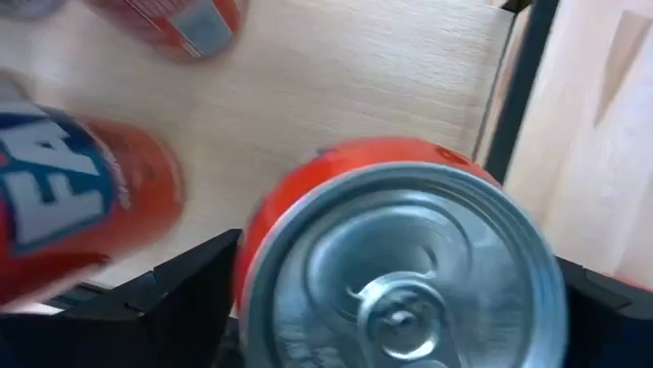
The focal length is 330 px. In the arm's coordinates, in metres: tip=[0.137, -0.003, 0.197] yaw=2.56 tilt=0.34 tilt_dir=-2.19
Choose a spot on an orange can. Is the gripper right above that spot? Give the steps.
Orange can: at (397, 255)
Spot straight below the gripper: (359, 244)
Gap right in the picture ≈ 0.004 m
Gap up in the picture ≈ 0.005 m (measured parallel to the ground, though from here the point appears below the landing spot)
Picture right, in the arm's axes = (cos(yaw), sin(yaw)) = (cos(2.56), sin(2.56)) = (-0.836, 0.549)
Picture up, in the arm's axes = (-sin(yaw), cos(yaw)) = (-0.549, -0.836)
Move = gap right × picture right + gap up × picture up = 0.004 × (-0.836, 0.549) + 0.005 × (-0.549, -0.836) = (-0.006, -0.002) m
Target = tip + move = (0.137, -0.003) + (-0.006, -0.002) = (0.131, -0.005) m
Distance to move = √((-0.006)² + (-0.002)²) = 0.006 m
Lined up (within 0.02 m)? 0.006 < 0.02, so yes
